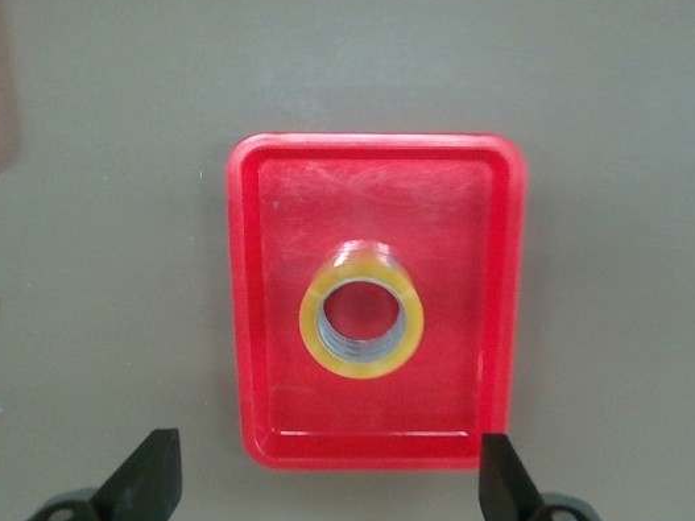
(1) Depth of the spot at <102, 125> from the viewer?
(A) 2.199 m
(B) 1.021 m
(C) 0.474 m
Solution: C
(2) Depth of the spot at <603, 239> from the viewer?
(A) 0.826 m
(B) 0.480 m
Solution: B
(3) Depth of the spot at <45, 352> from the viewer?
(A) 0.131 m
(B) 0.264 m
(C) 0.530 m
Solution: C
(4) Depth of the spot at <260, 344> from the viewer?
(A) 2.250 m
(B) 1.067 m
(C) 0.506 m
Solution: C
